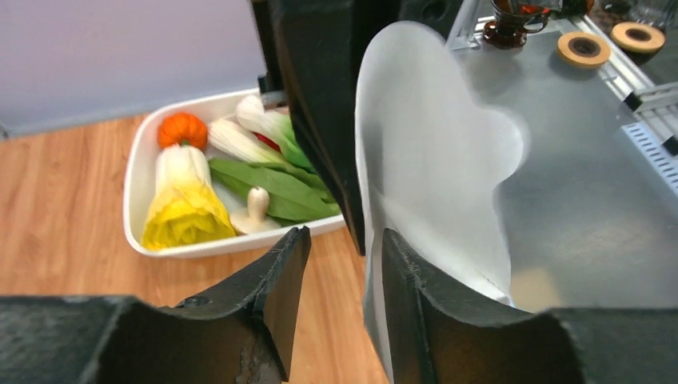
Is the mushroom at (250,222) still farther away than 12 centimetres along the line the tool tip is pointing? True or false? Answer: True.
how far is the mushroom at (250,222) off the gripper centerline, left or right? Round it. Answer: Left by 14 centimetres.
